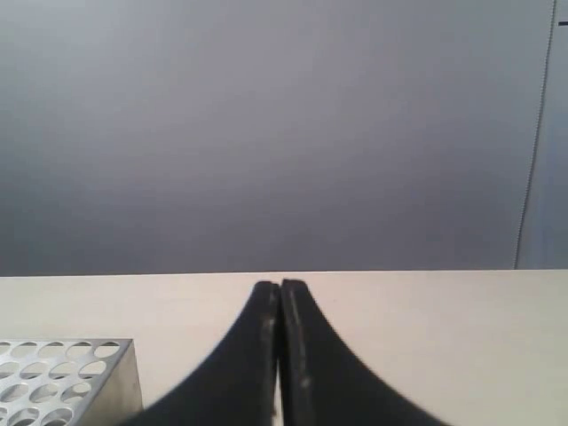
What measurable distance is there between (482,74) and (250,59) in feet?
1.481

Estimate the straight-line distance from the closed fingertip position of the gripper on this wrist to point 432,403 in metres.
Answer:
0.377

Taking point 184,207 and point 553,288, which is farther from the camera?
point 184,207

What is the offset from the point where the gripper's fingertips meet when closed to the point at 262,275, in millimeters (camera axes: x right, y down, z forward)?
(-33, 98, 585)

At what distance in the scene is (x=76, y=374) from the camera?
36.1 centimetres

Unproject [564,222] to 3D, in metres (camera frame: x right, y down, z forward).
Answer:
(0.588, 0.057, 0.922)

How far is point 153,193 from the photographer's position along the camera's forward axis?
39.19 inches

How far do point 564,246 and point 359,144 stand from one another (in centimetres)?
48.8

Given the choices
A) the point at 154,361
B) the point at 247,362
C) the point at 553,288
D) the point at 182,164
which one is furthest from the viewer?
the point at 182,164

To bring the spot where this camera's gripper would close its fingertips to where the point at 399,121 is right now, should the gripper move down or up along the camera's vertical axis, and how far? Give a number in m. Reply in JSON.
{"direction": "up", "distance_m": 0.181}

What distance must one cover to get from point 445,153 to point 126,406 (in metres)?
0.745

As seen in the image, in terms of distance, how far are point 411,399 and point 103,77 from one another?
0.833 meters

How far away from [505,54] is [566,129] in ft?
0.631

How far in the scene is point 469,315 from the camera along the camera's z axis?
56.9 cm

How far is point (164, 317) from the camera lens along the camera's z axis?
59.6cm

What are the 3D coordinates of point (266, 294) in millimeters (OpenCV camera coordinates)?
(-4, 24, 106)

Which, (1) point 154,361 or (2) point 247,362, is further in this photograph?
(1) point 154,361

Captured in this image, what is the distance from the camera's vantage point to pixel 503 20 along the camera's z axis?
0.817 m

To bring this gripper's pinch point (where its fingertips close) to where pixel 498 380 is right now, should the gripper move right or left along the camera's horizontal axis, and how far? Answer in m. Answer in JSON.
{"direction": "right", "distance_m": 0.221}

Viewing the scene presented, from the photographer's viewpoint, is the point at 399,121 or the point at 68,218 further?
the point at 68,218

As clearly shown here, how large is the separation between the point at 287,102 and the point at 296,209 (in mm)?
235

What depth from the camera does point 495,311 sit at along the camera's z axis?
1.885 feet

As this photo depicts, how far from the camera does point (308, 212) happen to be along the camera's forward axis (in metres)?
0.966

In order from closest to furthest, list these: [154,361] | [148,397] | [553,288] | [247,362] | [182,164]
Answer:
[247,362] < [148,397] < [154,361] < [553,288] < [182,164]

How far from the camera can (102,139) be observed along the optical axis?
971mm

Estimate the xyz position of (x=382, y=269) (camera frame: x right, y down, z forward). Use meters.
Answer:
(0.224, 0.168, 0.990)

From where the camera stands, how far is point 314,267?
100.5 centimetres
